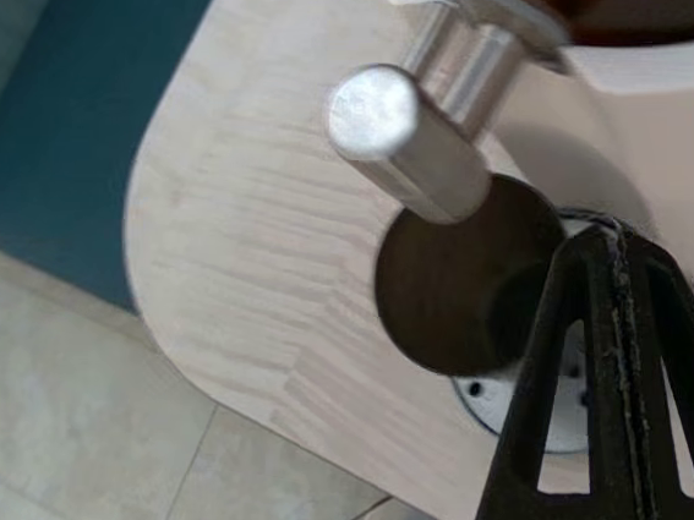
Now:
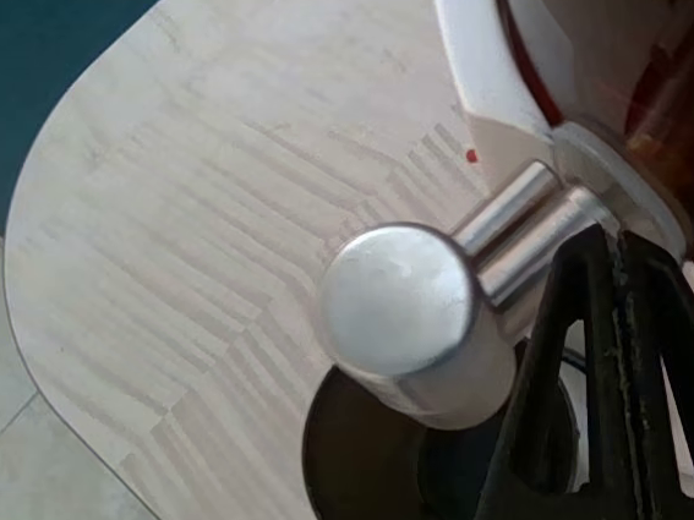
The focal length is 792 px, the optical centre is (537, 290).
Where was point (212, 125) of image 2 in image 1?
[256, 138]
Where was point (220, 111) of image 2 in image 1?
[259, 125]
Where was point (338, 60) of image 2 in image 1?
[337, 52]
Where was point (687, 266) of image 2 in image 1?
[558, 49]
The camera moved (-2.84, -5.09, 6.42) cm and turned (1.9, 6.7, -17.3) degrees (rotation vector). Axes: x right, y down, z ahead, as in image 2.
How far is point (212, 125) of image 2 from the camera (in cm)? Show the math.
Match in image 1: (256, 138)
Lens distortion: small
With the camera's turn undone = (256, 138) rotated by (-1.9, -6.7, 17.3) degrees = (208, 65)
Parallax in y = 65 - 125 = -60 px
Pixels from centre = 65 - 290 = -225 px
Depth = (focal length * move down - pixels from centre * move ahead) / parallax = (792 * (-5.09) - (-225) * 6.42) / (-60) = (-4031.28 - (-1444.5)) / (-60) = -2586.78 / (-60) = 43.1 cm
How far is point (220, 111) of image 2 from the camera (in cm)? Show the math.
Match in image 1: (259, 125)
Lens distortion: small
With the camera's turn undone = (259, 125) rotated by (-1.9, -6.7, 17.3) degrees = (216, 53)
Parallax in y = 53 - 111 = -58 px
Pixels from centre = 53 - 290 = -237 px
Depth = (focal length * move down - pixels from centre * move ahead) / parallax = (792 * (-5.09) - (-237) * 6.42) / (-58) = (-4031.28 - (-1521.54)) / (-58) = -2509.74 / (-58) = 43.3 cm
